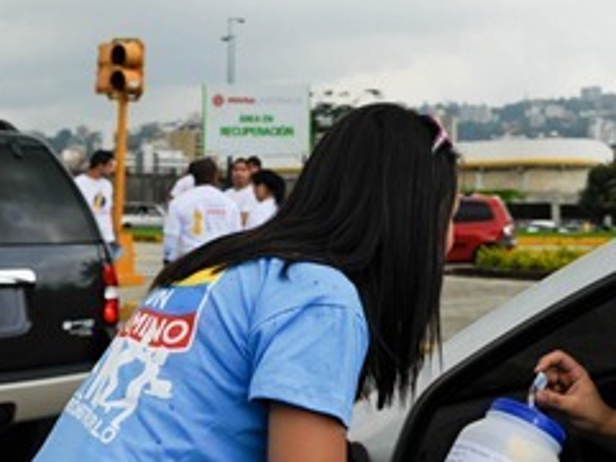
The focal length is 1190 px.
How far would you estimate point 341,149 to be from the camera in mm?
1669

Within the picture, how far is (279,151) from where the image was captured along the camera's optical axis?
32.4 metres

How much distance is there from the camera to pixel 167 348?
5.28ft

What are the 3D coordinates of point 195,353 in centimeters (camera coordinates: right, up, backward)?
(-14, -16, -157)

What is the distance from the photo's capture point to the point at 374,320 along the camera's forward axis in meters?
1.62

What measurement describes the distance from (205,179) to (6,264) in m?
5.78

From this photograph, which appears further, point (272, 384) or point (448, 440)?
point (448, 440)

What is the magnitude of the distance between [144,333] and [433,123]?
0.49m

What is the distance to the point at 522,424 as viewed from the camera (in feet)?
5.44

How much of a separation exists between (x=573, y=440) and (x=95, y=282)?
12.5 ft

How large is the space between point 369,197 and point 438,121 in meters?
0.17

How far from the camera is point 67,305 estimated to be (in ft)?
17.8

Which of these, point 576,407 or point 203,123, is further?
point 203,123

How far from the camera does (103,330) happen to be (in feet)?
18.3

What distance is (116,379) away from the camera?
1.67 m

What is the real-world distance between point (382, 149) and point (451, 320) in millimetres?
12138

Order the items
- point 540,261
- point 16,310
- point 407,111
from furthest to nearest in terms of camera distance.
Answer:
point 540,261 > point 16,310 > point 407,111

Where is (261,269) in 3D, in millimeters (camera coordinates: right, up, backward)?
(-57, -49, -1555)

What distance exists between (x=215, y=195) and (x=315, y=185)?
8988 mm

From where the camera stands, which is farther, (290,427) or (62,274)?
(62,274)

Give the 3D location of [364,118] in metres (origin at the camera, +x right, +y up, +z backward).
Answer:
(0.08, 0.16, -1.68)

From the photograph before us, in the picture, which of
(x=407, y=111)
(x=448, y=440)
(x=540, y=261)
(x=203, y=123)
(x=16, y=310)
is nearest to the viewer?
(x=407, y=111)

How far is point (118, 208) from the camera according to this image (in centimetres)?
1414
